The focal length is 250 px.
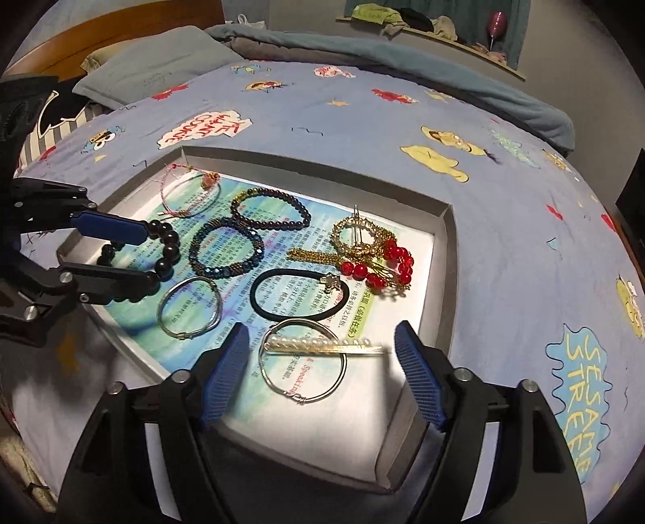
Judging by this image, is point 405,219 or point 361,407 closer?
point 361,407

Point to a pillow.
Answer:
(161, 69)

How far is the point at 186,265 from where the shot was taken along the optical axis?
0.167 metres

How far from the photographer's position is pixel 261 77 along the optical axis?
0.588m

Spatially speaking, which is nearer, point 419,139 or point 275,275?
point 275,275

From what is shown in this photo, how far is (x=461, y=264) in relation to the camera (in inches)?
6.88

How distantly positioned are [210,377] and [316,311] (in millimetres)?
83

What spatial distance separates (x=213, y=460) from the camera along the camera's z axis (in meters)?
0.086

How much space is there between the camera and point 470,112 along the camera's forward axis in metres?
0.560

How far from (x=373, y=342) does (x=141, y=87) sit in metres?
0.909

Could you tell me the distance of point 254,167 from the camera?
22.1 cm

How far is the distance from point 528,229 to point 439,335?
22.8 centimetres

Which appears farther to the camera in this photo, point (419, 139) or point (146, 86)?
point (146, 86)

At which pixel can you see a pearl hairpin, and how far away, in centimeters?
(319,347), 13.3 centimeters

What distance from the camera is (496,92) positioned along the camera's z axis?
1.979 ft

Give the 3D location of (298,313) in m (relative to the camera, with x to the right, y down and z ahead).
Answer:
(-0.013, 0.030, 0.148)

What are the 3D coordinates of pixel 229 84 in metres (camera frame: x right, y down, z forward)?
(-0.256, -0.508, 0.535)

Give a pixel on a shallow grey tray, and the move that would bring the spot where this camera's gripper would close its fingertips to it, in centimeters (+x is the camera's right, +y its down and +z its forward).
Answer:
[448,258], offset (8.2, -4.0, 1.6)

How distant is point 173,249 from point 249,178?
0.357ft

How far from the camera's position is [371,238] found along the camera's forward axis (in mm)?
187

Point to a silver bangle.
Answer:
(302, 363)
